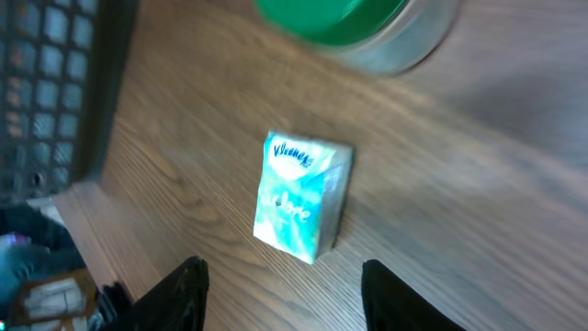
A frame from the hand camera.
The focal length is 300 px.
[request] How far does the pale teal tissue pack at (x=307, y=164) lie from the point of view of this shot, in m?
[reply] About 0.176 meters from the camera.
